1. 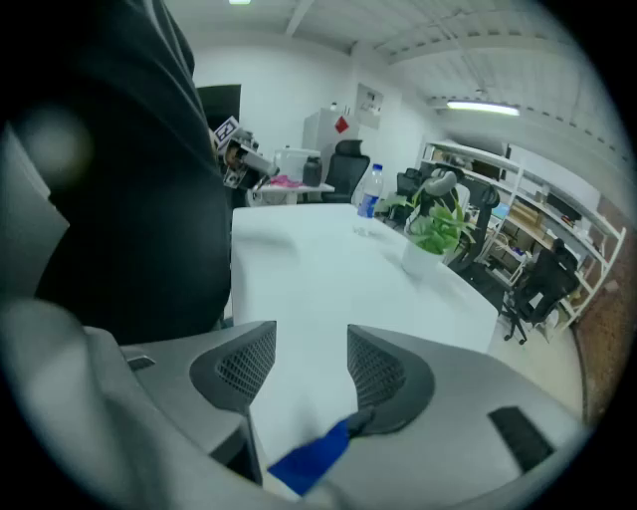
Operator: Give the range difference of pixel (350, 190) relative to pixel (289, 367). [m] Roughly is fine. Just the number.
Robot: 1.20
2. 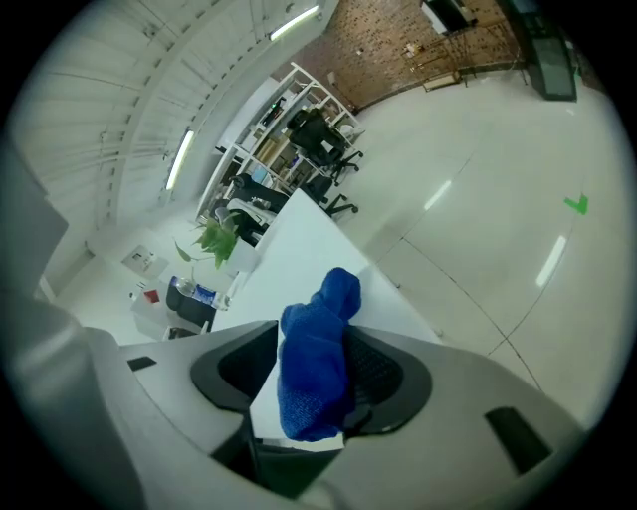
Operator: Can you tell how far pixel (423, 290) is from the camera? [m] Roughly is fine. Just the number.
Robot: 0.73
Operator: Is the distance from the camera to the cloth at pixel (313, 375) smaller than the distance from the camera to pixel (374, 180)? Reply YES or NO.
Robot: YES
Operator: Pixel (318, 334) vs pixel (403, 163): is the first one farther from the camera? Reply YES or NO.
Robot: NO
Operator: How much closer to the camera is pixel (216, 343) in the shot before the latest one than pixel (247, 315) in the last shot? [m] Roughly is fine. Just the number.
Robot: 0.26
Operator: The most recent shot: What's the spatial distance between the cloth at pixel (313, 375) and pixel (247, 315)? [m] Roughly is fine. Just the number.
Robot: 0.30
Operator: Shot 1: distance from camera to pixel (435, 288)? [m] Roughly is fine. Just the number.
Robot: 0.32
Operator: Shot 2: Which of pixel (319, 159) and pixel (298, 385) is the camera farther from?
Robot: pixel (319, 159)
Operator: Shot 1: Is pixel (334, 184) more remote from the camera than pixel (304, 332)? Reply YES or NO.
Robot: YES
